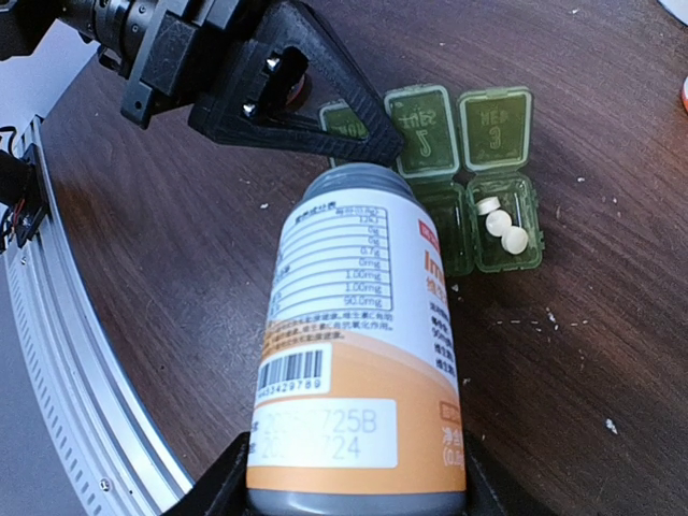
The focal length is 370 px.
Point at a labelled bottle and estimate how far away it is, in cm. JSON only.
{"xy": [357, 434], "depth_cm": 6.1}
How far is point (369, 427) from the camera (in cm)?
6.2
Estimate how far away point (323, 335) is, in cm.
7.5
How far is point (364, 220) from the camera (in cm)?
9.4
